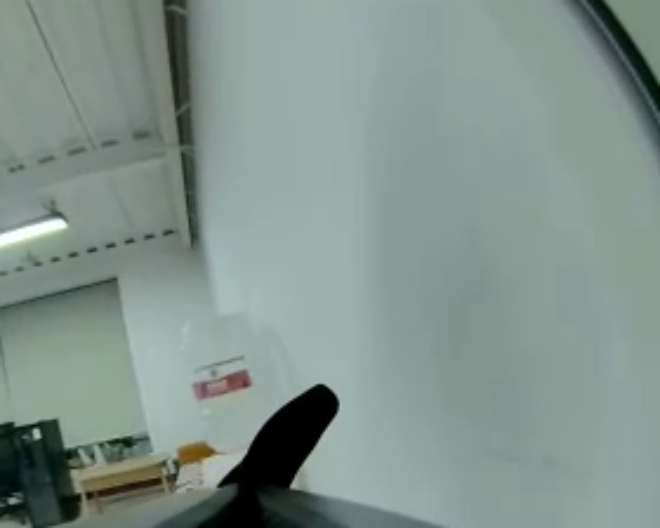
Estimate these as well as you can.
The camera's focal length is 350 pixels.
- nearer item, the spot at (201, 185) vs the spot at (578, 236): The spot at (578, 236).
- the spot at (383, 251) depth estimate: 42 cm.
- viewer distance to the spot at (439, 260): 33 cm.
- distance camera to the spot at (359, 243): 47 cm.
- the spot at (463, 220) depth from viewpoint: 29 cm.
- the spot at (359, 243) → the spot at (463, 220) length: 19 cm.
